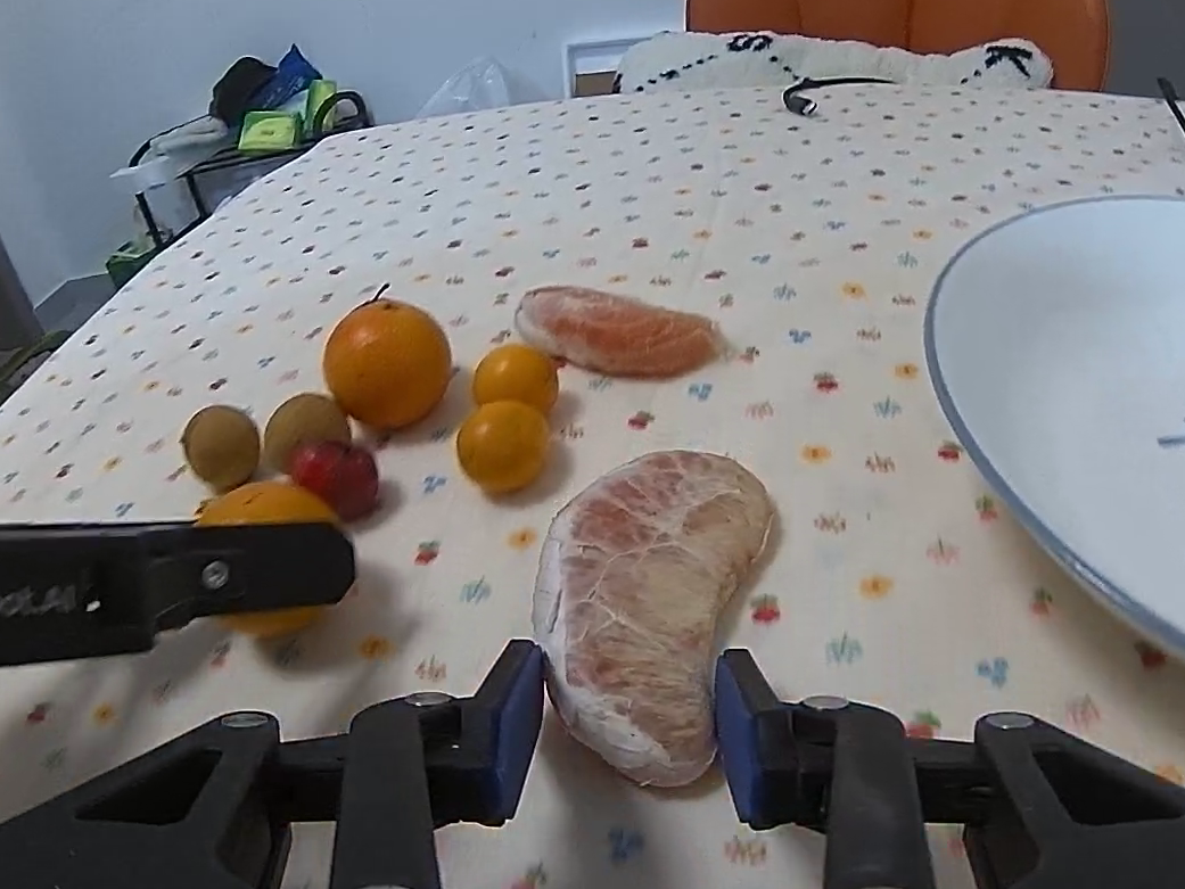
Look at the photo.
Someone sees this photo directly on a screen. Which half, right or left, should they look at to find the orange at (385,364)?
Options: right | left
Answer:
left
If each half of the frame held a separate inventory, which half's inventory, left or right, would contain the flower-print cloth at (897,591)?
Options: right | left
Answer:
right
Dragging the flower-print cloth at (897,591) to the left in the image: toward the centre or away from the centre?
Options: away from the centre | toward the centre
Answer:
toward the centre
If a photographer sorted just the peeled pomelo segment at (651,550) and the orange at (385,364) into near and far layers, would the peeled pomelo segment go in the background or the foreground?
Options: the background | the foreground
Answer:
the foreground
A list of the two items meant to run from left to right was accidentally written right to left. Which item heads that mistaken list, the peeled pomelo segment or the orange at (385,364)?
Options: the peeled pomelo segment | the orange
Answer:
the peeled pomelo segment
